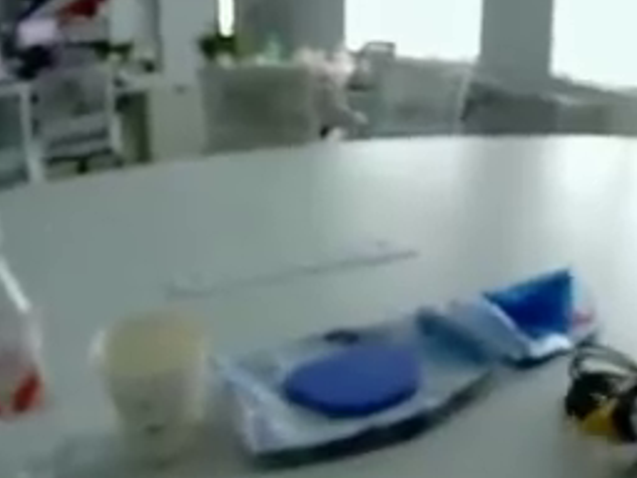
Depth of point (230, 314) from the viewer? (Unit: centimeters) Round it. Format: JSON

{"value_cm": 49}

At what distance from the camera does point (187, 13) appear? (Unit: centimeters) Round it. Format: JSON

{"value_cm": 511}

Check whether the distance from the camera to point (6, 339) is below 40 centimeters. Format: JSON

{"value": true}

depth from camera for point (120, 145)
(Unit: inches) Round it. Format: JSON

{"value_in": 113}

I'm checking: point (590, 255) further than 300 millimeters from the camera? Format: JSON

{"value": true}

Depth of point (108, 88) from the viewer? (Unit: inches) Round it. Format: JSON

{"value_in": 107}

